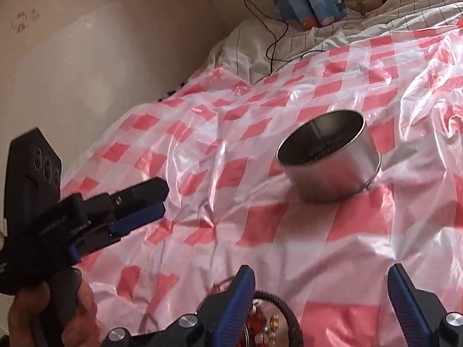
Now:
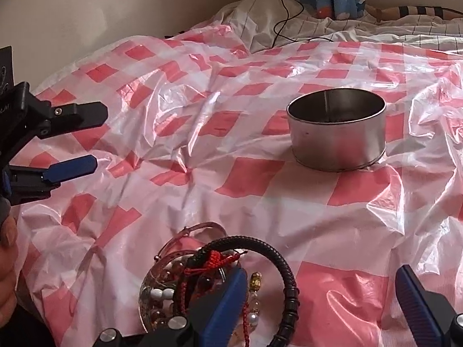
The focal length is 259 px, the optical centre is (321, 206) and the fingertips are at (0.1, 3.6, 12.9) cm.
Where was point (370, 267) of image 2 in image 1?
[363, 298]
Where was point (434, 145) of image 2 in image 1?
[426, 147]
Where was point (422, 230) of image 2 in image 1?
[411, 253]
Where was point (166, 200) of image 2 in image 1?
[197, 261]
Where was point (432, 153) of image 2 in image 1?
[424, 157]
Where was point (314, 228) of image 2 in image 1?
[314, 267]
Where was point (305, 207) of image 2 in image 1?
[307, 247]
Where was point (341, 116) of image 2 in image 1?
[334, 140]
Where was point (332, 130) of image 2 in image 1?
[320, 166]
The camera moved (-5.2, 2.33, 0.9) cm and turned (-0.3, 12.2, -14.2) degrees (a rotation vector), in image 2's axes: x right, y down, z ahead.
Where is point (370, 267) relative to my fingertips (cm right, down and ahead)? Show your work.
Match in image 1: (363, 298)
Lens distortion: small
With the camera's turn undone = (363, 298) rotated by (0.3, -12.2, 14.2) degrees = (284, 297)
Shift in x = 284 - 370 = -86 px
Pixels from centre = 284 - 321 = -37 px
Depth = (focal length * move right - pixels from centre * move ahead) / shift = (259 * (-5.2) - (-37) * 0.9) / (-86) = (-1346.8 - (-33.3)) / (-86) = -1313.5 / (-86) = 15.3 cm
Right of the camera = (x - centre x) * depth / focal length = (370 - 321) * 15.3 / 259 = 2.9 cm
Down from the camera = (y - centre y) * depth / focal length = (267 - 206) * 15.3 / 259 = 3.6 cm
Offset = (right, down, depth) - fingertips = (2.9, 3.6, 15.3) - (0.1, 3.6, 12.9) = (2.8, 0.0, 2.4) cm
Would the fingertips close on that exact spot? no
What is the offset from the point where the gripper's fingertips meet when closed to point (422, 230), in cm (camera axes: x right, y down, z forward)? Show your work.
Match in image 1: (411, 253)
Lens distortion: small
With the camera's turn undone = (411, 253) rotated by (0.3, -12.2, 14.2) degrees = (340, 263)
Shift in x = 340 - 422 = -82 px
Pixels from centre = 340 - 321 = 19 px
Depth = (focal length * move right - pixels from centre * move ahead) / shift = (259 * (-5.2) - 19 * 0.9) / (-82) = (-1346.8 - 17.1) / (-82) = -1363.9 / (-82) = 16.6 cm
Right of the camera: about 6.9 cm
Down from the camera: about 1.7 cm
Offset = (right, down, depth) - fingertips = (6.9, 1.7, 16.6) - (0.1, 3.6, 12.9) = (6.8, -1.9, 3.7) cm
Would the fingertips close on that exact spot? no
